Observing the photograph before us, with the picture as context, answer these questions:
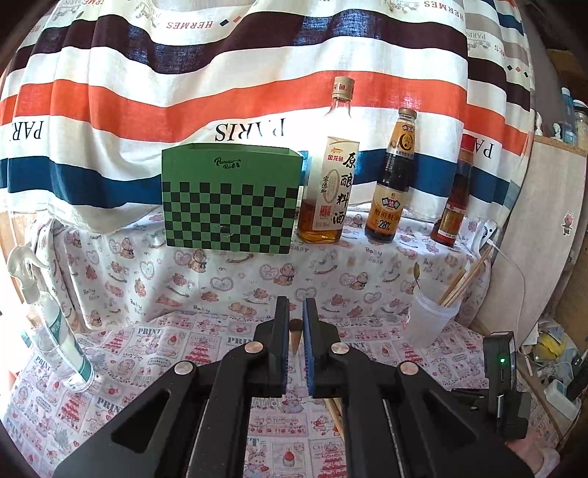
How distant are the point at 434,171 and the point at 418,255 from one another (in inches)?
6.14

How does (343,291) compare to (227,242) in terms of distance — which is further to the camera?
(343,291)

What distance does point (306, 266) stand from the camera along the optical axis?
1.131ft

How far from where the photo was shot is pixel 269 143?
13.55 inches

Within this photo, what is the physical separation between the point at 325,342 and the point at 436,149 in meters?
0.366

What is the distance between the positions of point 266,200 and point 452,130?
0.324m

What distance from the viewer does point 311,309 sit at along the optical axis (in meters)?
0.113

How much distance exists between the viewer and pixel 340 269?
36.1 centimetres

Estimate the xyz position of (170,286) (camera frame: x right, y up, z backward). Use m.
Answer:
(-0.200, -0.066, -0.328)

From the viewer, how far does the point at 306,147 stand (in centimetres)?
33.9

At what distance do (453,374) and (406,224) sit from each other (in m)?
0.338

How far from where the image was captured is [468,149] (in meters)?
0.338

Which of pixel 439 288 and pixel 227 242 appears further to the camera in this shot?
pixel 439 288

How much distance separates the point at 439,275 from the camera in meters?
0.403

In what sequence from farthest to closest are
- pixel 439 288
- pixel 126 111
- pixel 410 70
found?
pixel 439 288, pixel 410 70, pixel 126 111

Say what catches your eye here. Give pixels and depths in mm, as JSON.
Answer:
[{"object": "plastic cup", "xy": [428, 322], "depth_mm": 320}]

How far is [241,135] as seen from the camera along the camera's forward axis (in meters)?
0.339

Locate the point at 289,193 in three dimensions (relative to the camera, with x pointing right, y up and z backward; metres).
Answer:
(-0.004, 0.063, -0.270)
